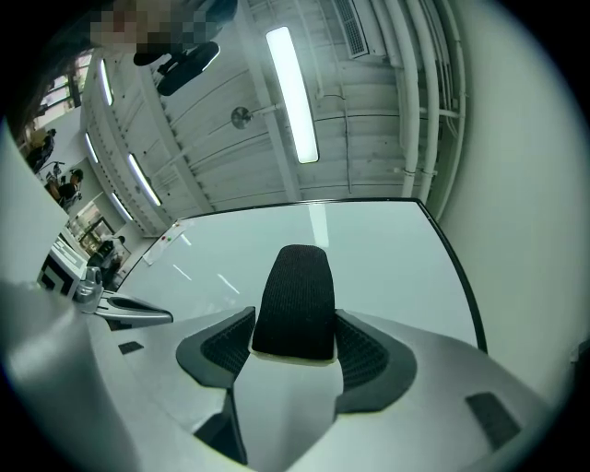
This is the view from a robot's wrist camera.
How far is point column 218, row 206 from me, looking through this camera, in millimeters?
It's roughly 2284 mm from the lens.

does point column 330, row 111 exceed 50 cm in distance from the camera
yes

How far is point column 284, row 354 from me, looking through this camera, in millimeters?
I'd estimate 81 mm.

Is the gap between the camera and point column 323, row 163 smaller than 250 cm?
yes

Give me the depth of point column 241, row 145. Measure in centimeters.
Somewhere near 144.9 cm.

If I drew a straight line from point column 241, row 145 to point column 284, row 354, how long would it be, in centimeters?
Close to 195.0 cm.

